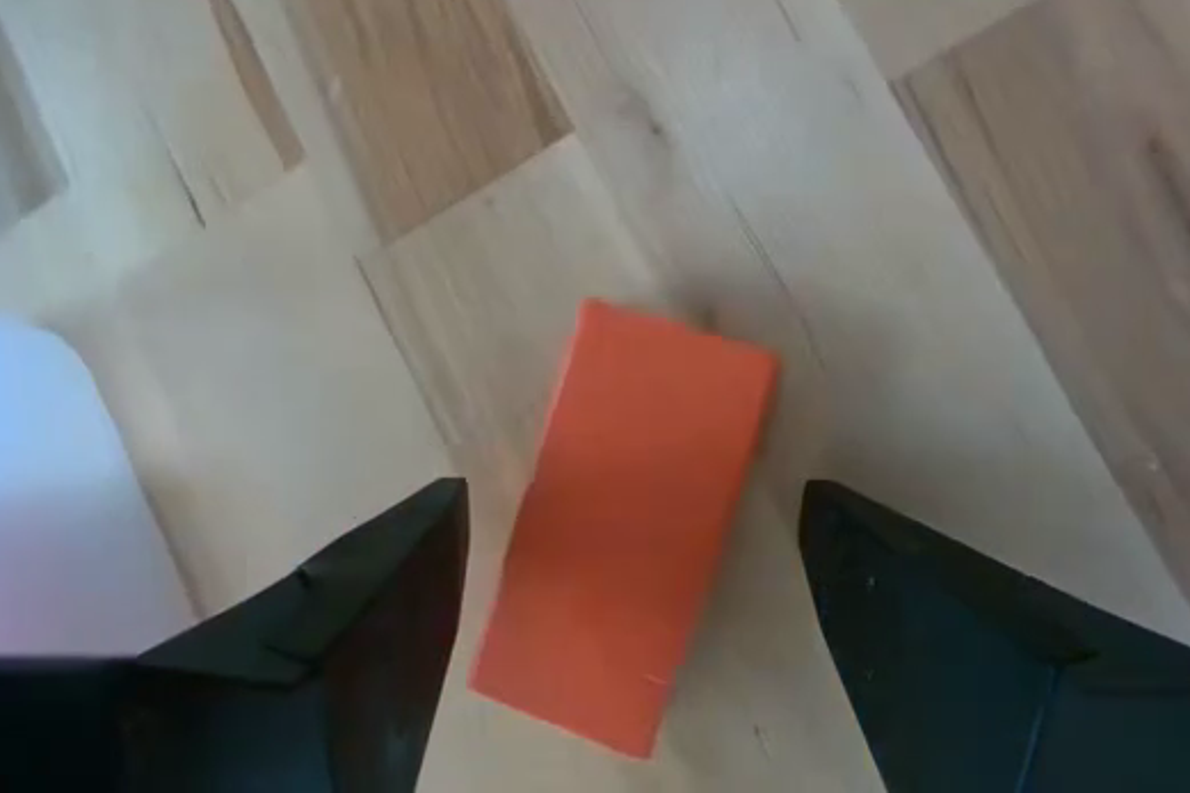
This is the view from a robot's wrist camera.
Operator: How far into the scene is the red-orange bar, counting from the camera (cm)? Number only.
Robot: 10.3
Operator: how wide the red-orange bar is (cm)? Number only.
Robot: 2.9
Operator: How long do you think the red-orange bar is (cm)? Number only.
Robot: 6.0
